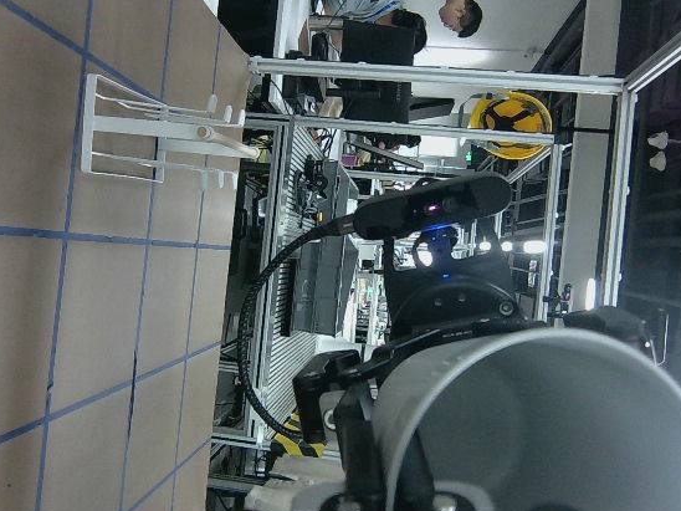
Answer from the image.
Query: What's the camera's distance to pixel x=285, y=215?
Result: Its depth is about 211.3 cm.
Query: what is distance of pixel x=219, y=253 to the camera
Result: I'd estimate 137.7 cm.
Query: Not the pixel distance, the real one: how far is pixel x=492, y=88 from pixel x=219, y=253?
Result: Looks like 120.6 cm.
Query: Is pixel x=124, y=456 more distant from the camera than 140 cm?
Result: no
